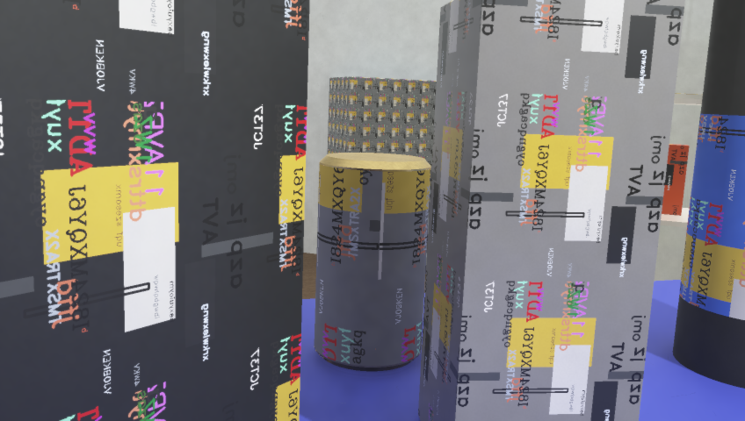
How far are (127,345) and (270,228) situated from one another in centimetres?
7.1

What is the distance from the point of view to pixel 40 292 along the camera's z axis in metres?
0.20

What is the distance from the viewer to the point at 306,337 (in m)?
0.45

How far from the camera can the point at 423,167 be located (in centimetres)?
39.2

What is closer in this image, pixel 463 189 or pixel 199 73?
pixel 199 73

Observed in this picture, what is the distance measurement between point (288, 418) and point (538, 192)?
0.14m

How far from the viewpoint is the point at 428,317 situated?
1.072ft

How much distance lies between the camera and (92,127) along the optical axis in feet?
0.68

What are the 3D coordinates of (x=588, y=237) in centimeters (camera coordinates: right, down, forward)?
(8.3, 1.0, 26.7)

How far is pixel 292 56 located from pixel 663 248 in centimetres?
333.2

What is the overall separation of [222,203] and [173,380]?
0.213 ft

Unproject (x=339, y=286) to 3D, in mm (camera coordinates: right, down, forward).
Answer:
(-19, 43, 393)

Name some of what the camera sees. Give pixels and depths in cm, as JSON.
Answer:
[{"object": "can", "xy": [371, 259], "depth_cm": 38.5}]

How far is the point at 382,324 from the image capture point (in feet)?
1.29

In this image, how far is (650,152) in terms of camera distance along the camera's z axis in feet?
0.87

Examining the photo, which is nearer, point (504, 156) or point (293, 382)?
point (504, 156)

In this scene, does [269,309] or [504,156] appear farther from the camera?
[269,309]

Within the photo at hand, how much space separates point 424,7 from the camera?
3479 millimetres
